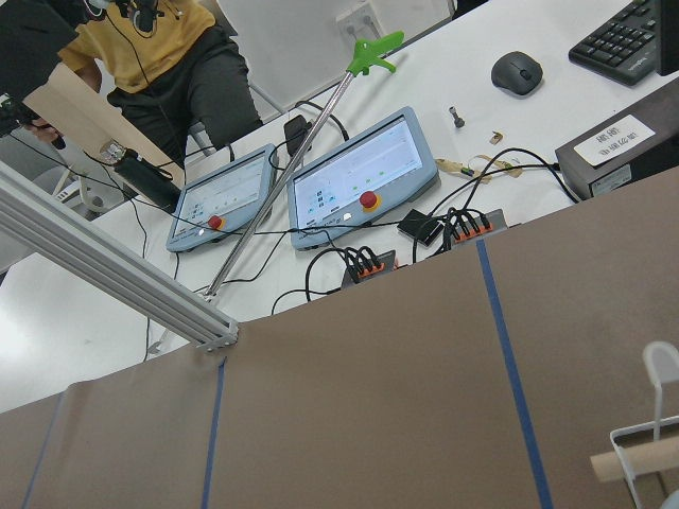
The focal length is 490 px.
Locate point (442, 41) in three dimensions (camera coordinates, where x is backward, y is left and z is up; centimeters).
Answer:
(-106.0, -22.1, 45.7)

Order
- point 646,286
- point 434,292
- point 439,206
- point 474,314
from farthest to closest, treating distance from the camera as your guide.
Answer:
1. point 439,206
2. point 434,292
3. point 474,314
4. point 646,286

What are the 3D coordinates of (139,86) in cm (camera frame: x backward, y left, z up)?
(-155.0, 63.6, 52.7)

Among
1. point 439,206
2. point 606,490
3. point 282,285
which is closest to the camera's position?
point 606,490

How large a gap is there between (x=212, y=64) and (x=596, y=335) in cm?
136.7

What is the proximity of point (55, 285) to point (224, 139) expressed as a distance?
650mm

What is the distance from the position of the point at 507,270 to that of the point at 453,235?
158mm

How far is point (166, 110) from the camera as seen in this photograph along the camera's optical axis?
61.55 inches

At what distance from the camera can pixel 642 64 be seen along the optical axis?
0.73 metres

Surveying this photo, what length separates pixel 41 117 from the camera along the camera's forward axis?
1.15 metres

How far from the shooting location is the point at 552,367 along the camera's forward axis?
1.557ft

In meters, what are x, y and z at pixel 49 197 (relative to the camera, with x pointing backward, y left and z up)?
(-0.521, 0.310, 0.059)

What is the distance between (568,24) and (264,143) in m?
0.71

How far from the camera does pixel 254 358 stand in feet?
2.27

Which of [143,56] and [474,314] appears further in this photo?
[143,56]

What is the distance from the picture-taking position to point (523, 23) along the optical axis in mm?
948

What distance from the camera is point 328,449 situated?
0.55 meters

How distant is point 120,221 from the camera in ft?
4.70

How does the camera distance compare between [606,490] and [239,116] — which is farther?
[239,116]

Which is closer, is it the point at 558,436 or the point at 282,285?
the point at 558,436

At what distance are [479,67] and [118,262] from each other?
74.5 cm

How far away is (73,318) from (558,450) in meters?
1.20

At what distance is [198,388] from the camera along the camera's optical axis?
0.72 meters
